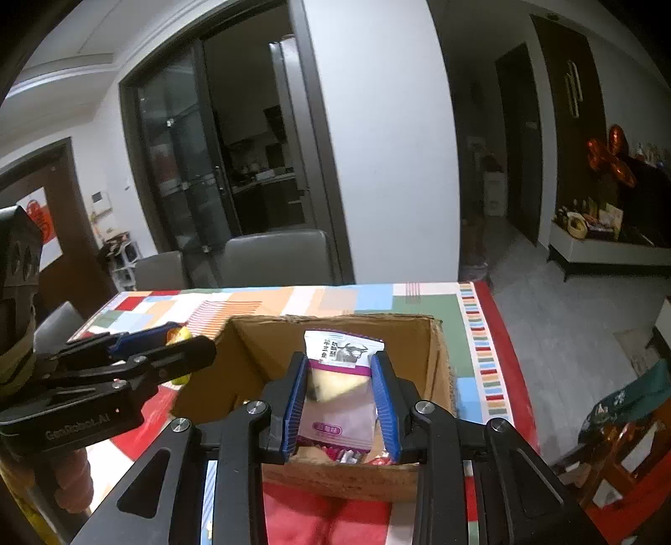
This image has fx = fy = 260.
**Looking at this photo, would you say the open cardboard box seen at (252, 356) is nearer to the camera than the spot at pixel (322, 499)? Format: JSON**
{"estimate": false}

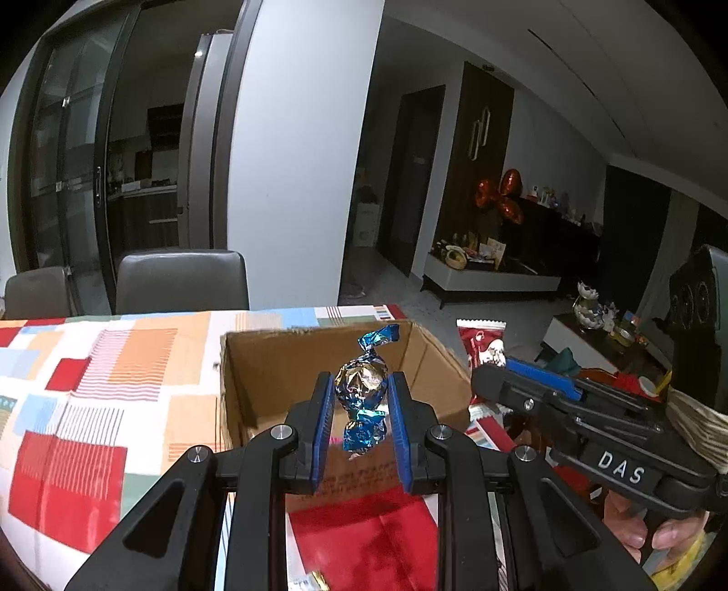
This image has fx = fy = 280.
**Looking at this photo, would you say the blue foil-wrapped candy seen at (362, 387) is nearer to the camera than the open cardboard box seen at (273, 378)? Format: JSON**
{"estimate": true}

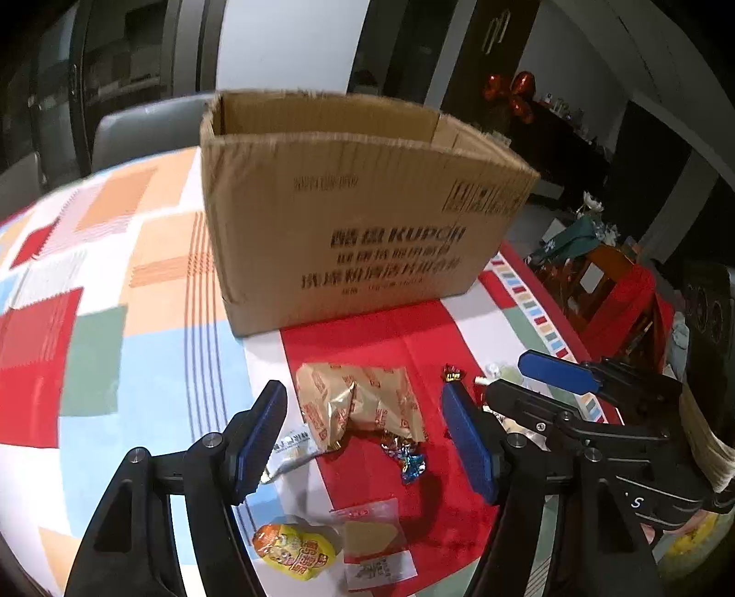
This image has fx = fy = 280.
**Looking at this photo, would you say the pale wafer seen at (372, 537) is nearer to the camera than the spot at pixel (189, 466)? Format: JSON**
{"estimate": false}

